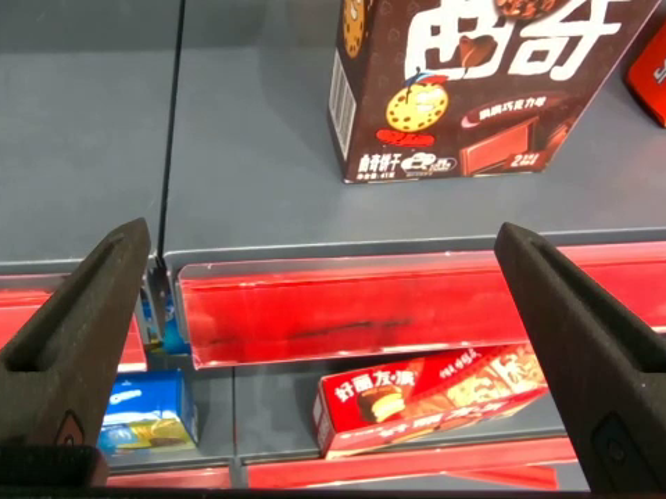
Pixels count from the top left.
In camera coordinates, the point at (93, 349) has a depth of 83 mm.
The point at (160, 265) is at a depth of 168 mm.
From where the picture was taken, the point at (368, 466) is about 497 mm away.
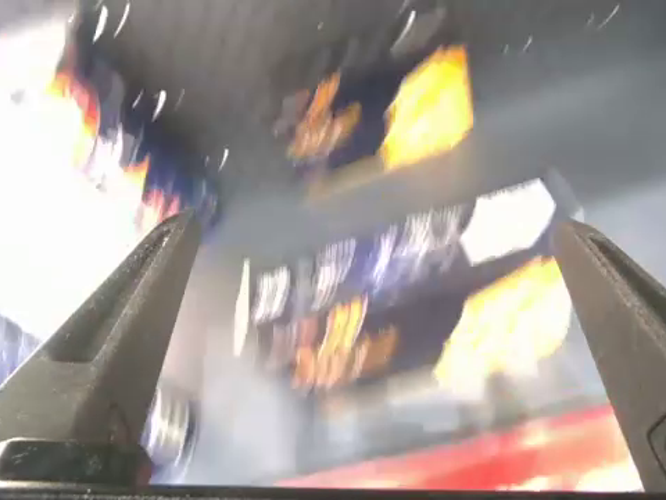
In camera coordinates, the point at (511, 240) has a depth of 313 mm.
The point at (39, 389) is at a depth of 69 mm.
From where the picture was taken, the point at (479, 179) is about 366 mm away.
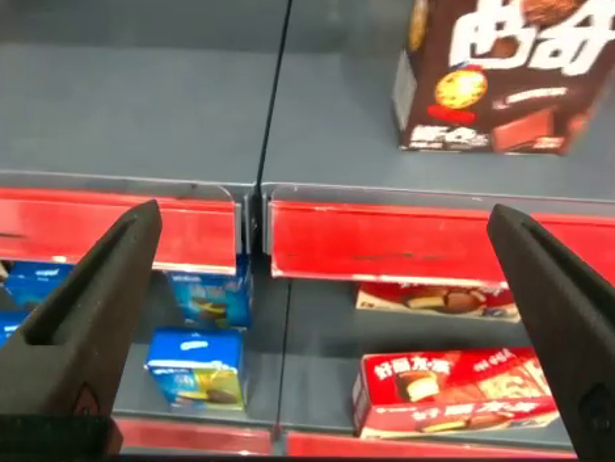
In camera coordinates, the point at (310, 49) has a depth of 300 mm.
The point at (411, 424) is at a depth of 459 mm.
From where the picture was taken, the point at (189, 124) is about 245 mm away.
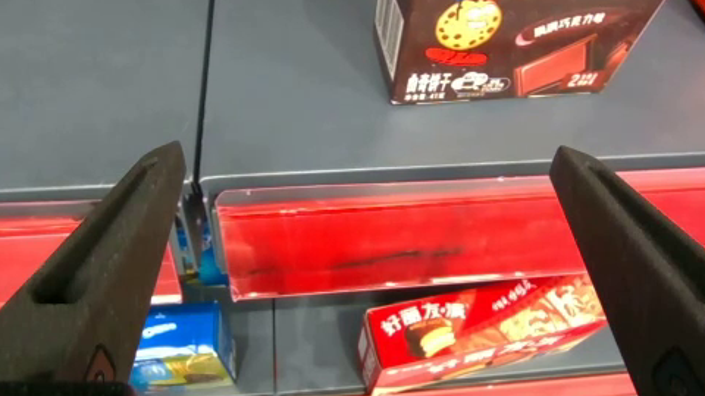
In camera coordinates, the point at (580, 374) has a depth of 521 mm.
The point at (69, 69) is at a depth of 189 mm.
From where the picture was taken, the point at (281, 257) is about 172 mm away.
